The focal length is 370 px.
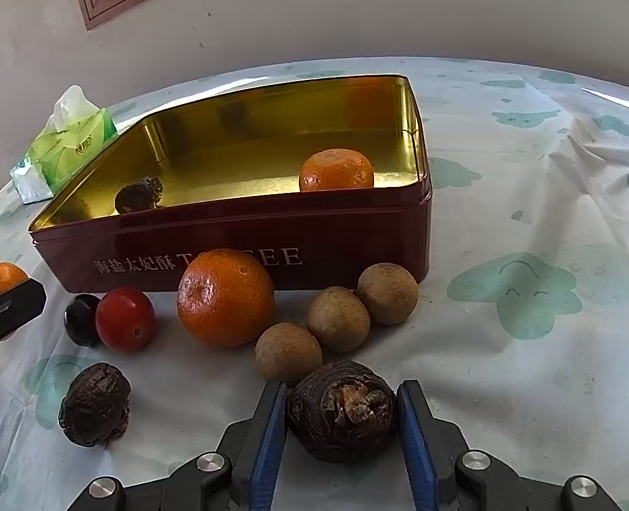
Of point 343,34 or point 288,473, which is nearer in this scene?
point 288,473

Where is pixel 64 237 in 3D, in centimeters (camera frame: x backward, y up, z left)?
(-17.3, 1.4, 14.0)

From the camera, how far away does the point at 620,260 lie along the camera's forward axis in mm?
145

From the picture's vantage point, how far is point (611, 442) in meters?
0.085

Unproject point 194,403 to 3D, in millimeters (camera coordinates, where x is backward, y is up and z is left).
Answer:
(-133, -57, 49)

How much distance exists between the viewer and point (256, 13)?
60.9 centimetres

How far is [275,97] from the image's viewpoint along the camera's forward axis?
0.284 metres

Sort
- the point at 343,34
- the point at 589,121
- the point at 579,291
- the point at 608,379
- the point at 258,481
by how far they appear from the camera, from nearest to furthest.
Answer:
the point at 258,481
the point at 608,379
the point at 579,291
the point at 589,121
the point at 343,34

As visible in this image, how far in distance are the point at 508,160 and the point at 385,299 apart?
0.171 meters

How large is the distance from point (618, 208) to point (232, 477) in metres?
0.250

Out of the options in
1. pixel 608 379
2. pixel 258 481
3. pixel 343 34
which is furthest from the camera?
pixel 343 34

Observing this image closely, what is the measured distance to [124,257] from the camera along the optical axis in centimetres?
17.5

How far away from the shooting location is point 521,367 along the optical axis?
0.393 feet

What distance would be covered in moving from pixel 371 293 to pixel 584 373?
0.092 meters

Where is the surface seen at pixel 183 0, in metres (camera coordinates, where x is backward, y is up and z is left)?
(-0.615, 0.548, 0.284)

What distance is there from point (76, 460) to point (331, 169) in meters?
0.189

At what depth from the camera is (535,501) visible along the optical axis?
2.20 inches

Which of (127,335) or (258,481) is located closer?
(258,481)

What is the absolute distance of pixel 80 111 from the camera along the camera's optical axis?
0.370 metres

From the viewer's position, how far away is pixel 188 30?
0.664 meters

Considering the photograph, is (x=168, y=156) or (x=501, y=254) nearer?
(x=501, y=254)

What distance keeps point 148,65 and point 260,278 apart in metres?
0.849

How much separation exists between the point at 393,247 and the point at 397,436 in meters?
0.074
